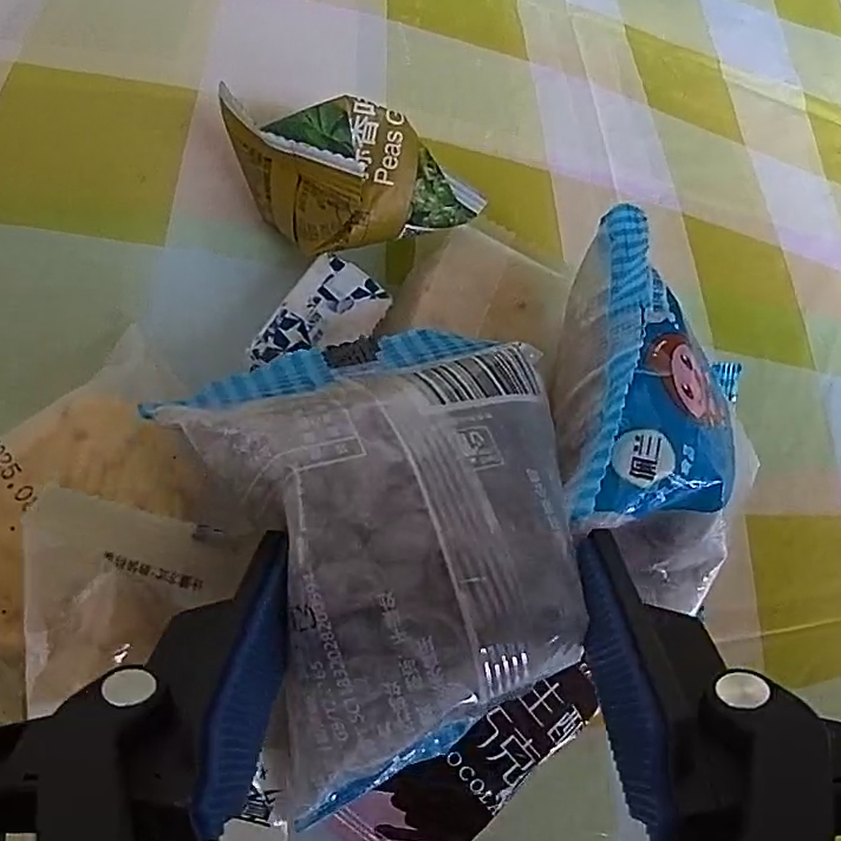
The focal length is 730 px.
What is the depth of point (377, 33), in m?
0.23
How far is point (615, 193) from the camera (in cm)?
24.0
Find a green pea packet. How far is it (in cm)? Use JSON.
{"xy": [344, 167], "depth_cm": 15.5}
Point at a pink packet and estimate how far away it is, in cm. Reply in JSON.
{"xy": [423, 816], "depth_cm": 11.7}
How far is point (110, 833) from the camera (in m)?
0.05
